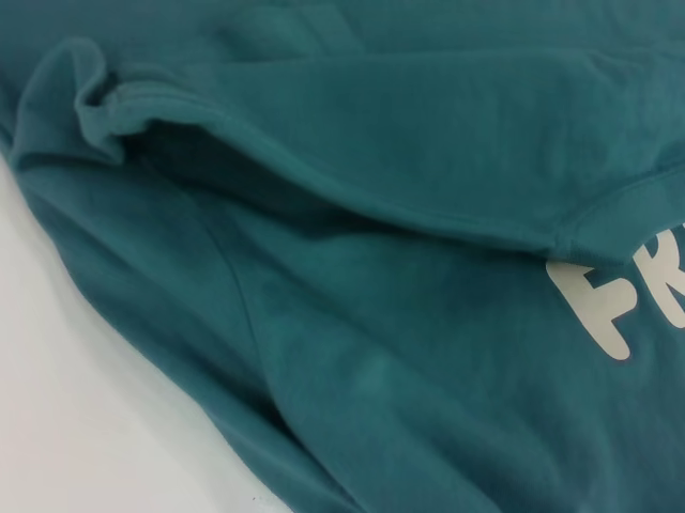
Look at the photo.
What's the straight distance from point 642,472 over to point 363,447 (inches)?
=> 4.0
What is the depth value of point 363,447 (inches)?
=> 7.6
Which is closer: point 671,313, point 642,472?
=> point 642,472
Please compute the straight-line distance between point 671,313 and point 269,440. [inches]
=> 6.7
